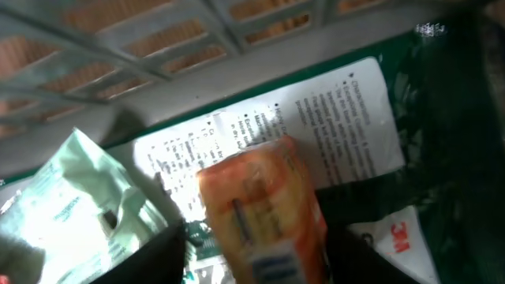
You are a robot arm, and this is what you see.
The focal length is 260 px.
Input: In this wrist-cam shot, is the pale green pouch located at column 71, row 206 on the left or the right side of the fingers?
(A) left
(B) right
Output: A
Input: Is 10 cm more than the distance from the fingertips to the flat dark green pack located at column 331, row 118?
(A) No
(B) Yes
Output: B
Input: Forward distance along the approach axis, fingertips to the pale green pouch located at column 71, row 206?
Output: 2.0 cm
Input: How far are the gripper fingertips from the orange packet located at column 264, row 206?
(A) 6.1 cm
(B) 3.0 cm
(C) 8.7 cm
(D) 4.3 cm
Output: B
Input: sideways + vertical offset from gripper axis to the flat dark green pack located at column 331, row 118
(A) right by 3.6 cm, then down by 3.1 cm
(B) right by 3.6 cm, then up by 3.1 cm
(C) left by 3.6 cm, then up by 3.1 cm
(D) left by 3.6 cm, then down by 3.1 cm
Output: B
